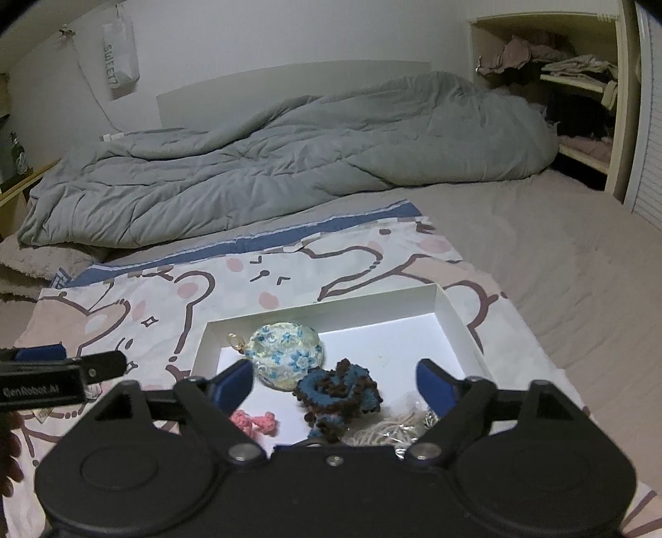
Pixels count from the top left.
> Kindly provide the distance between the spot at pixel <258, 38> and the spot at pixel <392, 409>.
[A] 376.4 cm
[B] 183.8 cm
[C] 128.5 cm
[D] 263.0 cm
[C]
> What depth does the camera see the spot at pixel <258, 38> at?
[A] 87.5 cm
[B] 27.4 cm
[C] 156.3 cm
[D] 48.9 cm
[A]
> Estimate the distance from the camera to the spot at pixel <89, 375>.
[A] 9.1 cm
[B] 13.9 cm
[B]
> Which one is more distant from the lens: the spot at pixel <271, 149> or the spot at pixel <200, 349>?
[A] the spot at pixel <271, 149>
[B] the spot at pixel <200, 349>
[A]
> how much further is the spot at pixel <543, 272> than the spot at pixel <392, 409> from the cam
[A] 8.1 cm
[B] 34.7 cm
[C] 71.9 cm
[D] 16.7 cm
[D]
